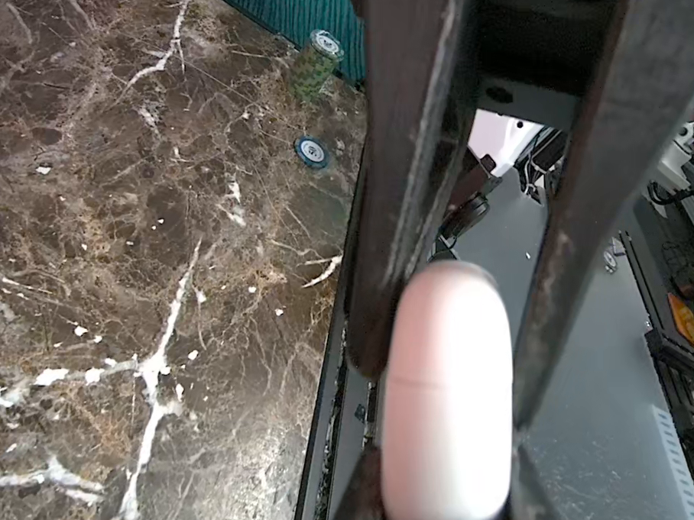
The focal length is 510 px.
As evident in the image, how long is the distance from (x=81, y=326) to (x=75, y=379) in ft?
0.101

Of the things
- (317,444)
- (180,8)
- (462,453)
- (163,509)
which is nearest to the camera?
(462,453)

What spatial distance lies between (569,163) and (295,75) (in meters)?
0.532

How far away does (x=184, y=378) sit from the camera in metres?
0.372

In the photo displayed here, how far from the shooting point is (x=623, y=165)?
78 millimetres

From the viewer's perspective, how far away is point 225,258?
0.434 metres

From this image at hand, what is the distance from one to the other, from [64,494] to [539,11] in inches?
12.62

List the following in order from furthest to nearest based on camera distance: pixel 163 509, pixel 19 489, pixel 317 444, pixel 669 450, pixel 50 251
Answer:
pixel 669 450 > pixel 317 444 > pixel 50 251 > pixel 163 509 > pixel 19 489

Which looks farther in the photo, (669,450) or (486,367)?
(669,450)

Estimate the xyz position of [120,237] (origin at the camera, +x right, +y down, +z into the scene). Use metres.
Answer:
(-0.153, -0.018, 0.399)

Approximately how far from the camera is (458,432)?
0.265ft

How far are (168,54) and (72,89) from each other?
0.106 m

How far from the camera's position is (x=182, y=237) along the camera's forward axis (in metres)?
0.423

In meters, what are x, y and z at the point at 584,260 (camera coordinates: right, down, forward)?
(0.040, 0.000, 0.082)

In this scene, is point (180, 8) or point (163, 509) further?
point (180, 8)

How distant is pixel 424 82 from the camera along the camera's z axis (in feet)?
0.281

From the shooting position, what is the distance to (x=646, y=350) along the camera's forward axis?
0.721 metres

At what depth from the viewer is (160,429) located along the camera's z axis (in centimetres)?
35.1

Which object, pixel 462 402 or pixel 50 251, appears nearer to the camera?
pixel 462 402

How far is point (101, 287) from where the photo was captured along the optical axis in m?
0.375

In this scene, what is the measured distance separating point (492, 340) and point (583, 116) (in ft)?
0.127

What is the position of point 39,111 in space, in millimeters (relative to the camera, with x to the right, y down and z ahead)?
(-220, -106, 416)

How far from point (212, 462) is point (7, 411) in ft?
0.358
